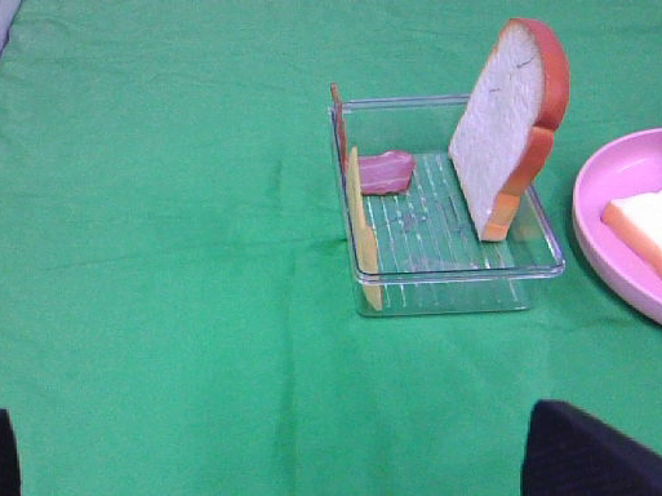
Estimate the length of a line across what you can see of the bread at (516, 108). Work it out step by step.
Actual size ~ 13.5 cm
Edge pixels: (471, 213), (550, 30)
Apparent size = sqrt((550 - 471)**2 + (213 - 30)**2) = 199 px
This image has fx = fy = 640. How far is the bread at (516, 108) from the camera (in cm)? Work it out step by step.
Depth = focal length * actual size / apparent size = 640 * 13.5 / 199 = 43.4 cm
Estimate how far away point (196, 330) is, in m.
0.436
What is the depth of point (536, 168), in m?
0.425
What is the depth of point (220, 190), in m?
0.526
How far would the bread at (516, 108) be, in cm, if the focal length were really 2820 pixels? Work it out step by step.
Depth = focal length * actual size / apparent size = 2820 * 13.5 / 199 = 191.3 cm
